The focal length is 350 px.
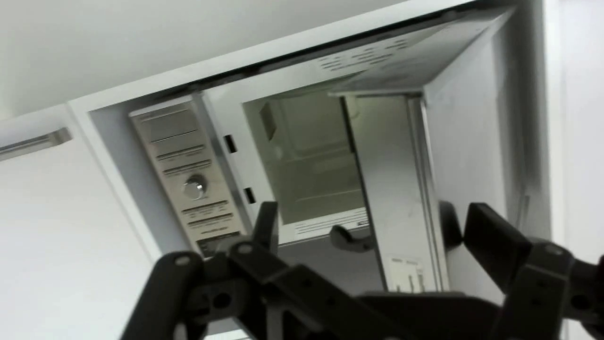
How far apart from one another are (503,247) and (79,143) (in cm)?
48.5

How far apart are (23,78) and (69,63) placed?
0.116 m

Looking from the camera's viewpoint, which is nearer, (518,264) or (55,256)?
(518,264)

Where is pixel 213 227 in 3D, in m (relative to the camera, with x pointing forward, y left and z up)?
(0.508, 0.133, -0.082)

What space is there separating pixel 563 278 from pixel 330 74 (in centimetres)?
38.1

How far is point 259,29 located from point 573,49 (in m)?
0.548

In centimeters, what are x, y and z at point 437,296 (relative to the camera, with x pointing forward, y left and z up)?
(9.5, -3.7, -3.4)

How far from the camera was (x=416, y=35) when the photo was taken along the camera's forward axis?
1.391ft

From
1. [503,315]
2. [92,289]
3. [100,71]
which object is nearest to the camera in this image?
[503,315]

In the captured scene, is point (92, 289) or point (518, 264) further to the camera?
point (92, 289)

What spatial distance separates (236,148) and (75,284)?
0.340m

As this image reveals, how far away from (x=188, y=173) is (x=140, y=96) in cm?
11.4

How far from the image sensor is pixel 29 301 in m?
0.552

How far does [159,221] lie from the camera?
0.510 metres

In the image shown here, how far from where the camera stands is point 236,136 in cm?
47.2

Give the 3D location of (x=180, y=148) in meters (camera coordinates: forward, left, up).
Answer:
(0.454, 0.163, 0.030)

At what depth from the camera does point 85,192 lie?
473mm

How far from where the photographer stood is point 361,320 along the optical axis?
0.075m

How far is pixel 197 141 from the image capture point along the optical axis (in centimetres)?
45.0

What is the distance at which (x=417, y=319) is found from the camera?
0.086 meters

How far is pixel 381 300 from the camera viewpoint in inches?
3.67

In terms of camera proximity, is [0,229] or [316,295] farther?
[0,229]

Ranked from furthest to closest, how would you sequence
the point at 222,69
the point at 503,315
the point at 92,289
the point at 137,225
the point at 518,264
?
1. the point at 92,289
2. the point at 137,225
3. the point at 222,69
4. the point at 518,264
5. the point at 503,315
